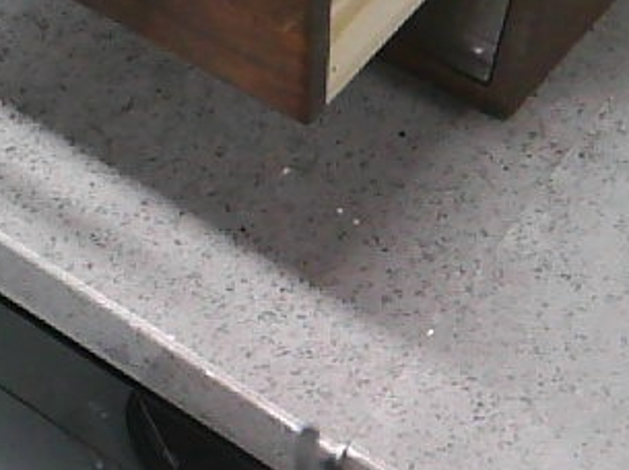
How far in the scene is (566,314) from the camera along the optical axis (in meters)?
0.38

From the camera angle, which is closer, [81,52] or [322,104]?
[322,104]

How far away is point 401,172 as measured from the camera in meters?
0.42

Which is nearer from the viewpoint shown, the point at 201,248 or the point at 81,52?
the point at 201,248

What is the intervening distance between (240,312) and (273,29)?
145mm

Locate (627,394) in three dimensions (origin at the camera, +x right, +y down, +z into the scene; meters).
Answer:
(0.110, 0.057, 0.362)

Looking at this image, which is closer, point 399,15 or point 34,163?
point 399,15

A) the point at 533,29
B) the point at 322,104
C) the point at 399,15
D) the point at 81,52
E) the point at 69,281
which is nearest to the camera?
the point at 322,104

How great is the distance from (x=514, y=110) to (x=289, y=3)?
0.22m

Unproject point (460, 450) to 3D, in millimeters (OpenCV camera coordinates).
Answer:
(50, 73, 344)

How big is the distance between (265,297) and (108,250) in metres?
0.06

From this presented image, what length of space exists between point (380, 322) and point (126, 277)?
97mm

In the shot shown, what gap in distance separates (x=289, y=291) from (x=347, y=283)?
2.2 centimetres

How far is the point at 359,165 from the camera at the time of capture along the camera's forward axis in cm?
42.2

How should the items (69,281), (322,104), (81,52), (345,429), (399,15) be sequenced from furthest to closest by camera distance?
(81,52)
(69,281)
(345,429)
(399,15)
(322,104)

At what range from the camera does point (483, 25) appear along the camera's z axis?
1.356 ft

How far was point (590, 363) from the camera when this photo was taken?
1.210 ft

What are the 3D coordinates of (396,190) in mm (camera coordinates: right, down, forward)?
(34, -18, 415)

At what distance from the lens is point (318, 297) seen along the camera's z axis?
380 mm

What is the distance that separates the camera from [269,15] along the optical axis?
9.90 inches

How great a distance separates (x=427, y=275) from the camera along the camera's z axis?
15.33 inches

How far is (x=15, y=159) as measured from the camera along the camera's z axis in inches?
16.26

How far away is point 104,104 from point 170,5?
0.17m
